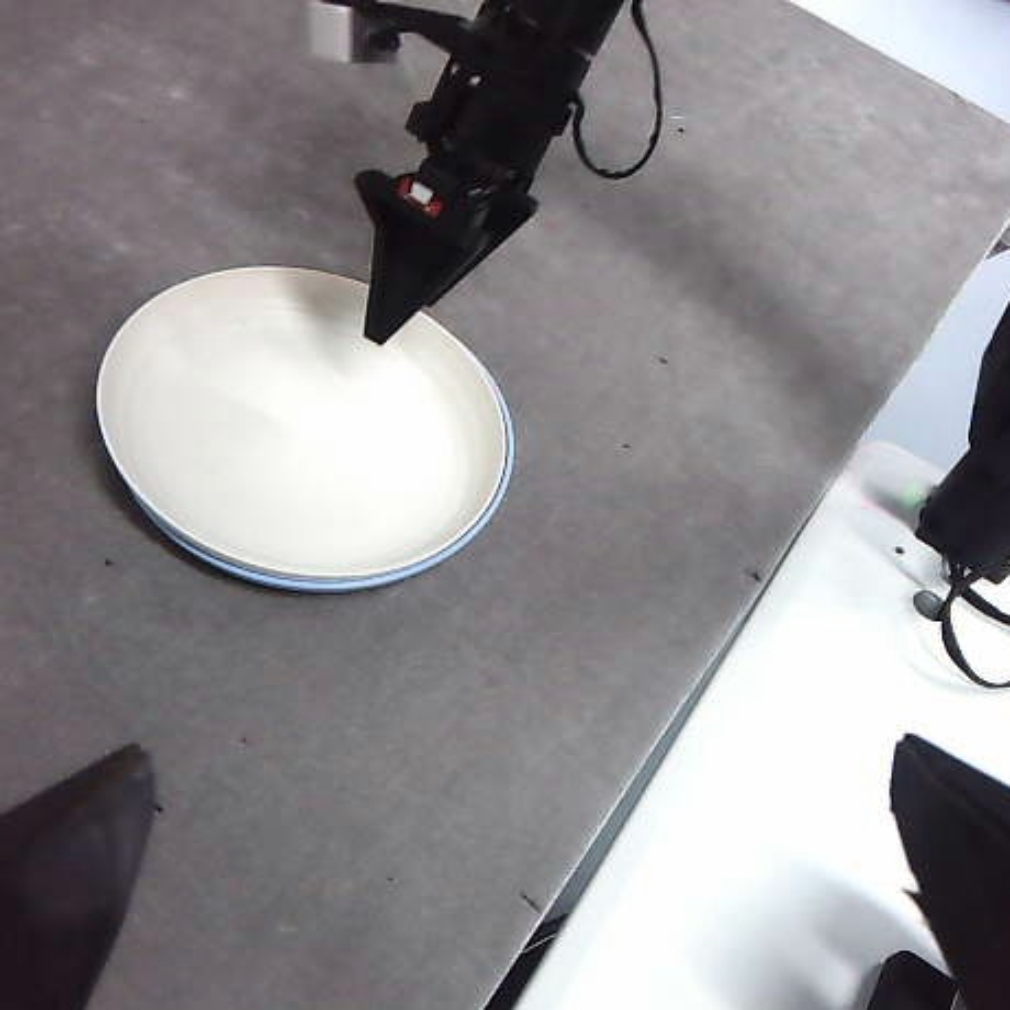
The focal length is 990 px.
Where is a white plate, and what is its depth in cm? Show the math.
Location: (306, 455)
Edge pixels: (114, 337), (483, 521)
Size in pixels = √((483 − 114)² + (521 − 337)²) = 412 px
True size ≈ 21.3 cm
Depth = focal length × true size ÷ size in pixels = 990 × 21.3 ÷ 412 = 51.2 cm
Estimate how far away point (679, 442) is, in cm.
60.2
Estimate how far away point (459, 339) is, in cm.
61.4
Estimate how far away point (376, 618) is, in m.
0.49
